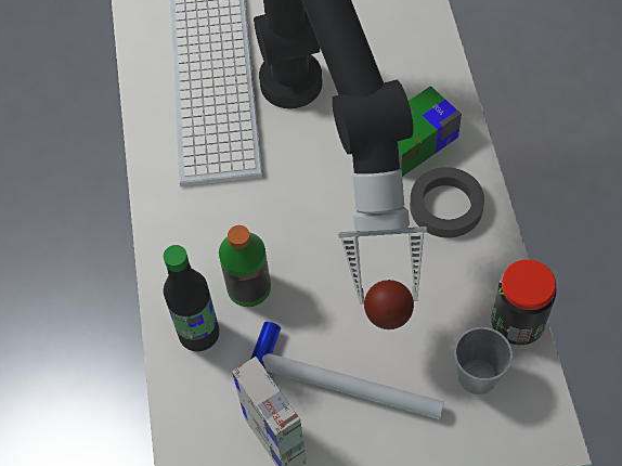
The bottle near x=189, y=301 and the jar near x=523, y=301 sit about 44 cm from each other.
The range from the camera to the bottle near x=189, y=301 is 141 cm.
The keyboard near x=212, y=80 has a depth from the camera of 177 cm.
Measured point to point, the surface at x=248, y=424 and the keyboard near x=212, y=80 are 60 cm apart.
In camera coordinates, the jar near x=523, y=301 has a depth of 142 cm.
The surface at x=281, y=424 sits 130 cm from the camera.
The surface at x=378, y=350 sits 153 cm from the camera.
